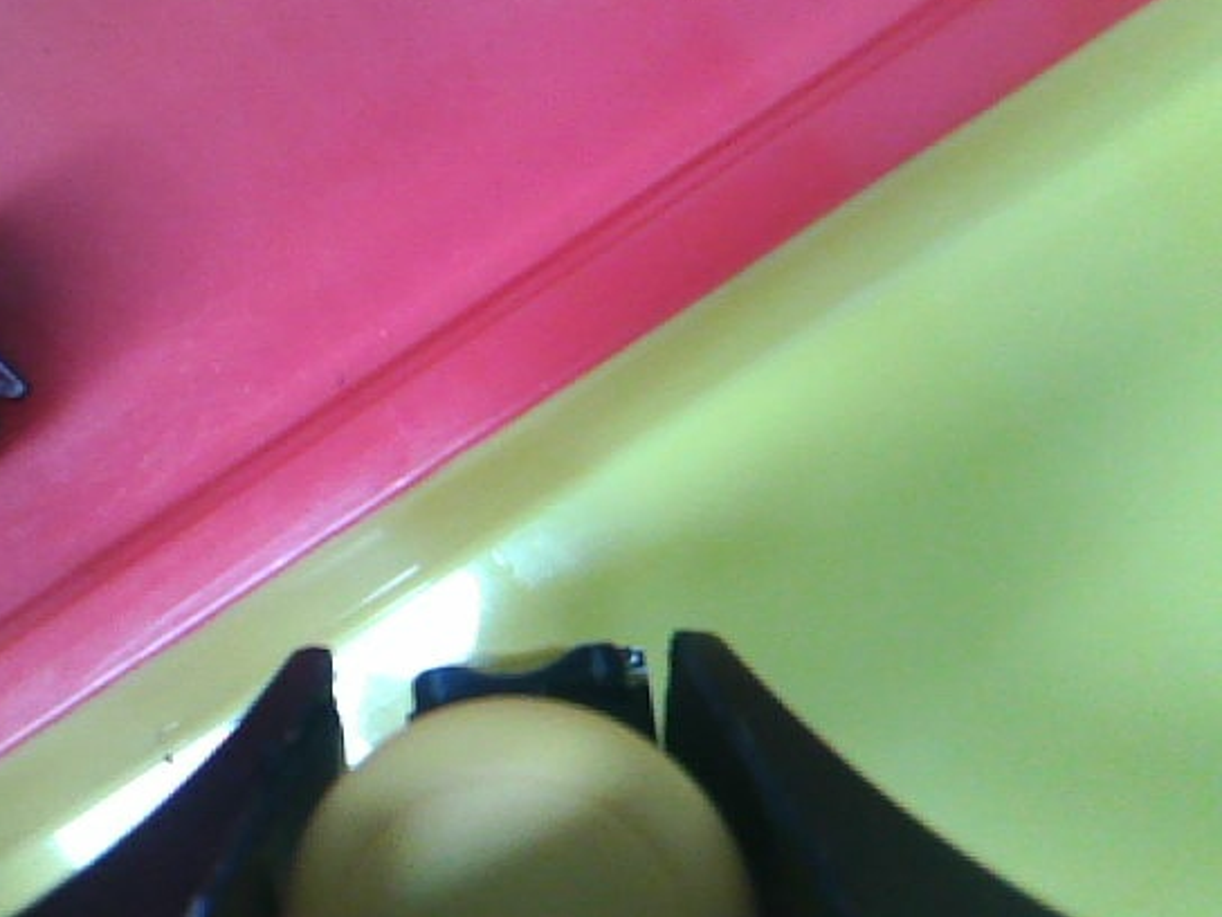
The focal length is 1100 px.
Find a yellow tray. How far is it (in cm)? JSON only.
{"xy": [953, 432], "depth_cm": 18.3}
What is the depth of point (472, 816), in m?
0.09
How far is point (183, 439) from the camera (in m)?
0.20
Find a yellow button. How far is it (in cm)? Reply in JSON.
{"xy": [513, 848], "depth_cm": 8.6}
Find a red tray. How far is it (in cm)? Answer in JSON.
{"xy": [347, 135], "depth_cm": 20.2}
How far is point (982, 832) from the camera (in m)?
0.18
